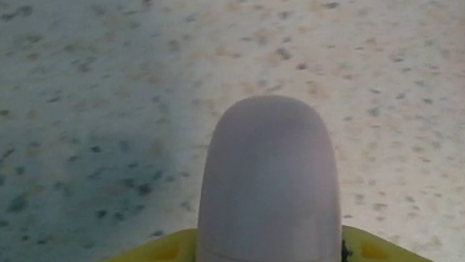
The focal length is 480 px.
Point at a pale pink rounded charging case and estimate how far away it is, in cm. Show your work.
Position in the image: (268, 217)
Edge pixels: (197, 232), (341, 236)
Span in pixels = sqrt((341 - 197)^2 + (236 - 232)^2) = 144 px
Actual span: about 1.9 cm
Depth = focal length * actual span / span in pixels = 480 * 1.9 / 144 = 6.3 cm
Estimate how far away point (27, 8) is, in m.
0.116
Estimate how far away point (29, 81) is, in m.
0.114
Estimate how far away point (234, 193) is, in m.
0.063
